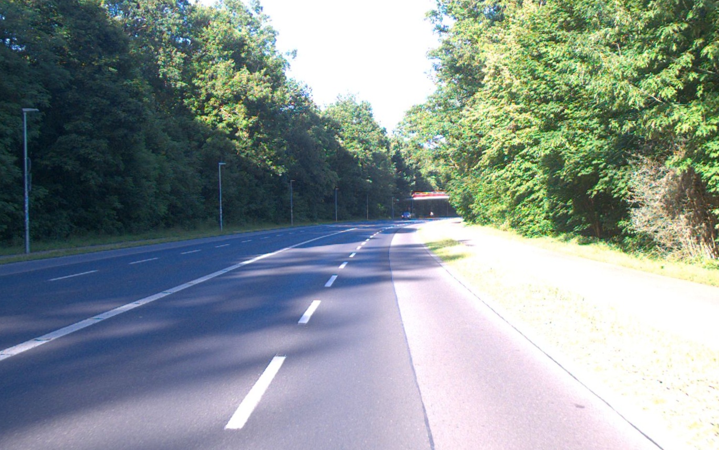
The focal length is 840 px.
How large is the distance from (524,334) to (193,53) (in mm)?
66972

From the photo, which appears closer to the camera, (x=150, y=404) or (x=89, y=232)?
(x=150, y=404)

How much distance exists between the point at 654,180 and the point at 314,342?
1596 cm

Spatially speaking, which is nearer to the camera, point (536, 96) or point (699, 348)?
point (699, 348)

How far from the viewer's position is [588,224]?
36.2m

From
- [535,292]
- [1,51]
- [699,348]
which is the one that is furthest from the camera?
[1,51]

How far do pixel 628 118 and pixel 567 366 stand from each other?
58.0ft

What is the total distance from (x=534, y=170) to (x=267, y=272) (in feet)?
81.5

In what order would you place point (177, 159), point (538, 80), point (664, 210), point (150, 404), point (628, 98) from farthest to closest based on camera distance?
1. point (177, 159)
2. point (538, 80)
3. point (664, 210)
4. point (628, 98)
5. point (150, 404)

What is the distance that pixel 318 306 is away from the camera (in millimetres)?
14529

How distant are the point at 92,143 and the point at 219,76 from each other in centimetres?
2958

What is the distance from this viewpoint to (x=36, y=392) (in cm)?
757

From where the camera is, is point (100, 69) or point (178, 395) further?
point (100, 69)

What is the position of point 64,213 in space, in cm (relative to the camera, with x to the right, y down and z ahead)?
(-1497, -55, 4337)

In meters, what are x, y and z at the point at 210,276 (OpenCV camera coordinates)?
(-3.71, 1.21, 21.30)

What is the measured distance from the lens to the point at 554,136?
30.6m

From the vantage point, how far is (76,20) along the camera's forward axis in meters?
40.4

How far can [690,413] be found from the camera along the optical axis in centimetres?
674

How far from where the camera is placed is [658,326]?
1142cm

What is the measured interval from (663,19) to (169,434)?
16875 millimetres

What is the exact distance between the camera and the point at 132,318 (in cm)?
1293

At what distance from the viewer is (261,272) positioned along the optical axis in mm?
22942

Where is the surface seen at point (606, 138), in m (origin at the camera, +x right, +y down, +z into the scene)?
(8.97, -2.98, 30.26)
